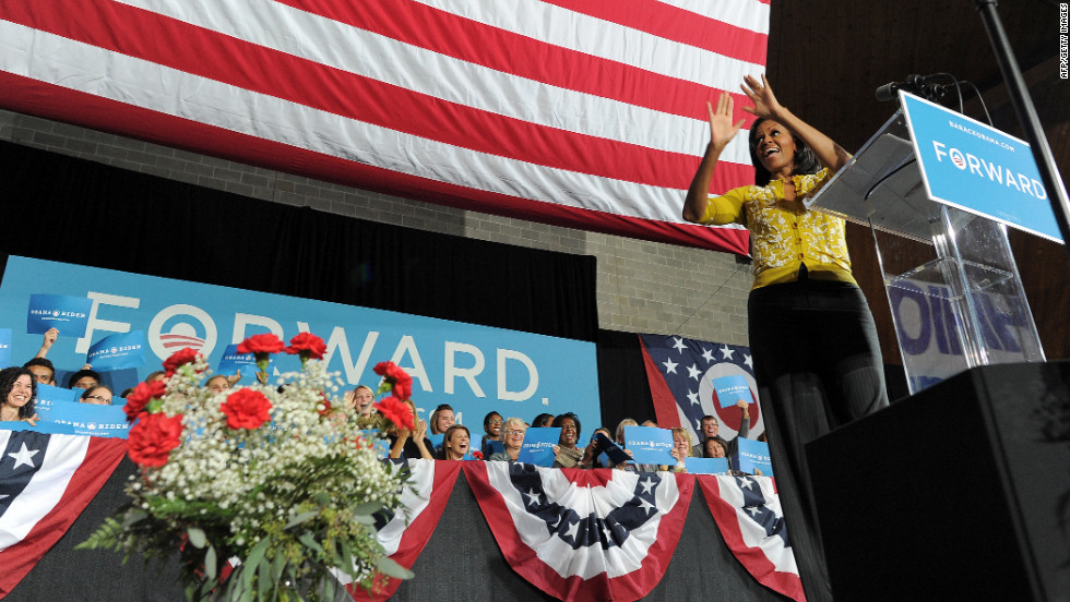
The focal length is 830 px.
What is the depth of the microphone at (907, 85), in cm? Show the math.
Opposite edges: (875, 90), (944, 90)
Real span across the view ≈ 15.0 cm
Apparent span = 944 - 875 = 69 px
Depth = focal length * real span / apparent span = 830 * 15.0 / 69 = 180.4 cm
